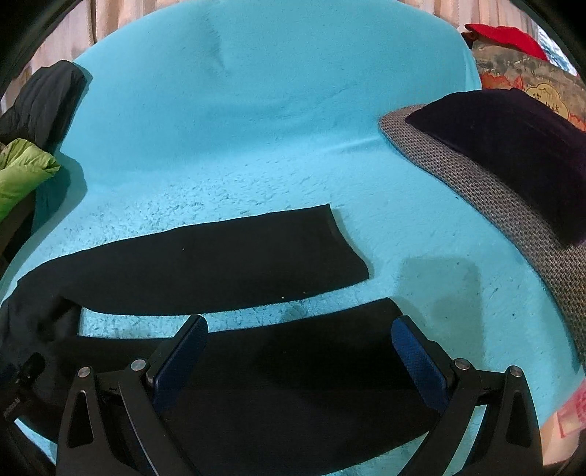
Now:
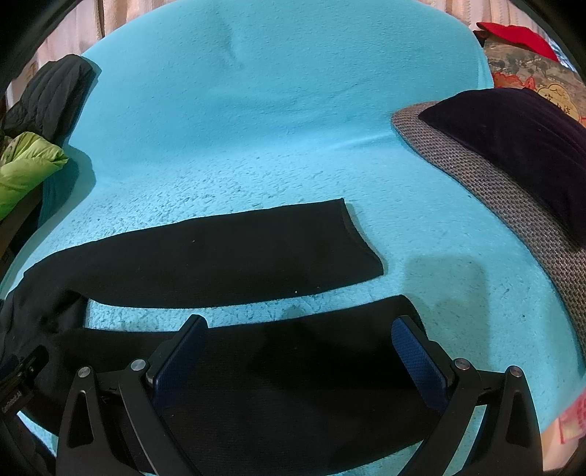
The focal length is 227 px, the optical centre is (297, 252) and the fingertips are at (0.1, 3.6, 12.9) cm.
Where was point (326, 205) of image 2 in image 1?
[312, 211]
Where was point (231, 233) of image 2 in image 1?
[219, 241]
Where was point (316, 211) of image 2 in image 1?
[303, 217]
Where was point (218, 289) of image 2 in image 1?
[209, 295]
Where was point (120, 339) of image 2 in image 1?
[114, 345]
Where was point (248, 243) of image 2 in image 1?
[236, 250]
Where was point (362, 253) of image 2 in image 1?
[347, 258]
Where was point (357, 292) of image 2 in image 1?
[344, 296]
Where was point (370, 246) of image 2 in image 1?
[355, 250]
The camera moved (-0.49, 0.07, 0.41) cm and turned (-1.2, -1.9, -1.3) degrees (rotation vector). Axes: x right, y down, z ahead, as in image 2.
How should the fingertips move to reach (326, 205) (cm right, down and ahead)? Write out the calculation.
In image 1: (312, 211)
Lens distortion: small
Without the rotation = (312, 211) rotated by (1.2, 1.9, 1.3) degrees = (321, 206)
Shift in x = 321 − 326 = -5 px, too small to triangulate
Estimated depth ≈ 24.9 cm
Right of the camera = (x − centre x) × depth / focal length = (326 − 297) × 24.9 / 227 = 3.2 cm
Down from the camera = (y − centre y) × depth / focal length = (205 − 252) × 24.9 / 227 = -5.2 cm
From the fingertips = (right, down, depth) − fingertips = (3.2, -5.2, 24.9) − (0.1, 3.6, 12.9) = (3.1, -8.8, 12.0) cm
If I closed now, would that point be between the fingertips? no
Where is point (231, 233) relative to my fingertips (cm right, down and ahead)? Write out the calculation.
In image 1: (219, 241)
Lens distortion: small
Without the rotation = (219, 241) rotated by (1.2, 1.9, 1.3) degrees = (228, 235)
Shift in x = 228 − 231 = -3 px, too small to triangulate
Estimated depth ≈ 22.9 cm
Right of the camera ≈ -6.9 cm
Down from the camera ≈ -2.0 cm
From the fingertips = (right, down, depth) − fingertips = (-6.9, -2.0, 22.9) − (0.1, 3.6, 12.9) = (-7.0, -5.6, 10.0) cm
If I closed now, would that point be between the fingertips? no
